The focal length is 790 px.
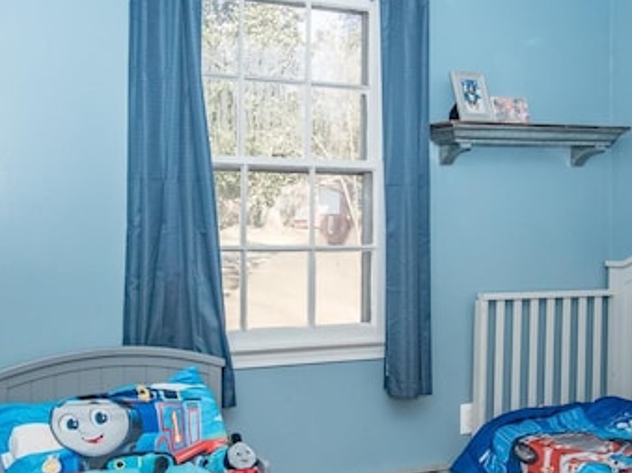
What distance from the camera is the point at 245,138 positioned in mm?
3077

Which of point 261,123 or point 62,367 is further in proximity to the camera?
point 261,123

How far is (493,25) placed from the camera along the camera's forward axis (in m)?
3.61

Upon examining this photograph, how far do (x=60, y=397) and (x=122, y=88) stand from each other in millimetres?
1102

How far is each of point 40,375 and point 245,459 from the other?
76 centimetres

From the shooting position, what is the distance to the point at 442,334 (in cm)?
344

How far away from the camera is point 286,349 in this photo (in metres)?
3.07

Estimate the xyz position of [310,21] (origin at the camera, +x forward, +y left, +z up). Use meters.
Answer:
(3.23, 0.03, 0.86)

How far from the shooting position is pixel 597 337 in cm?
381

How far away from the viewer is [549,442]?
3.08m

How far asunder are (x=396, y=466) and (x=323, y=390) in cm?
49

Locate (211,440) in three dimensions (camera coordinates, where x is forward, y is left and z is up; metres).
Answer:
(2.49, 0.34, -0.66)

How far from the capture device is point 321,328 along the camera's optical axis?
3.23m

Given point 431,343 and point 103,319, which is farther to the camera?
point 431,343

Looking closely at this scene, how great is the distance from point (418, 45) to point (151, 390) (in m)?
1.72

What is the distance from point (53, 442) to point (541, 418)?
6.72 ft

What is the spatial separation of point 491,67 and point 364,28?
62cm

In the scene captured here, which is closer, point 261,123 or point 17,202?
point 17,202

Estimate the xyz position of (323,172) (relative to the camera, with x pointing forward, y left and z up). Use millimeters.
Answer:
(3255, -26, 260)

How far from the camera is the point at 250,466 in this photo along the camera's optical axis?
7.85 feet

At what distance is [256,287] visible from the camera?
3.10 metres
